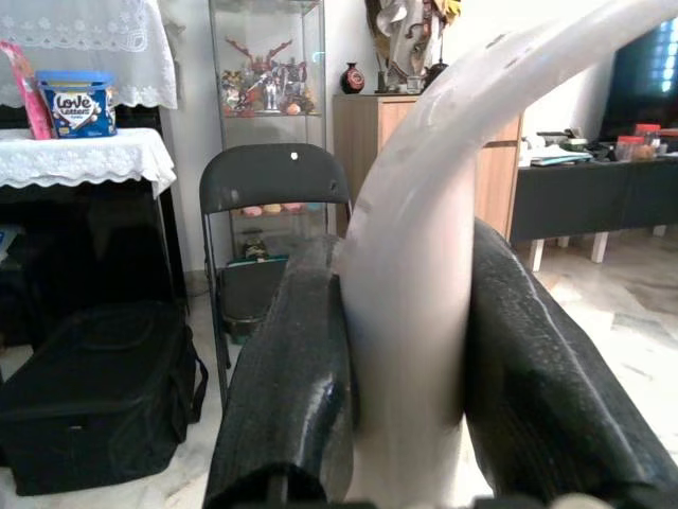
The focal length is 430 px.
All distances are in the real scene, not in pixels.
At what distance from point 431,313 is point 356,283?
0.039 ft

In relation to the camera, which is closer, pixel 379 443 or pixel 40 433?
pixel 379 443

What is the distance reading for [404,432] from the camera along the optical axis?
0.071 metres

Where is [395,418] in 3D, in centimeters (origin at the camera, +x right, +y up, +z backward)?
(0.8, -2.8, -6.9)

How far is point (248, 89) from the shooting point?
4.900 feet

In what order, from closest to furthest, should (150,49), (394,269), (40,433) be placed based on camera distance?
(394,269), (40,433), (150,49)

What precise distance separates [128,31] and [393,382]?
4.855 feet

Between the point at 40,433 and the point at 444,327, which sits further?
the point at 40,433

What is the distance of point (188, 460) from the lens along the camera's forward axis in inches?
40.75

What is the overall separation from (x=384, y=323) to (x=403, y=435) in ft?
0.072

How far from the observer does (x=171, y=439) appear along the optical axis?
103.3 centimetres

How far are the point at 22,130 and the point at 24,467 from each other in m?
0.910

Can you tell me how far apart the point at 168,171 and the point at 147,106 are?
0.281 m

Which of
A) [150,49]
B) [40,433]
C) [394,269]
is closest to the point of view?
[394,269]

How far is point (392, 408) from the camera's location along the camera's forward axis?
0.069 m

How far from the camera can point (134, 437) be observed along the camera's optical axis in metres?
0.941

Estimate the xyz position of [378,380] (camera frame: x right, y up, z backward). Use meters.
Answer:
(0.006, -0.021, -0.067)

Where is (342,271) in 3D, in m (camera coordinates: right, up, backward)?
(0.000, -0.004, -0.067)

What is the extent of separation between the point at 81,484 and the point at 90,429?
0.521 ft

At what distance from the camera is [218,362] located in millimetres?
1041

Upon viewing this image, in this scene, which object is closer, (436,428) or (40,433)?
(436,428)

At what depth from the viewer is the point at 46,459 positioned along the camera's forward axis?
0.916 meters

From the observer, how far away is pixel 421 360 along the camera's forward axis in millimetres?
64
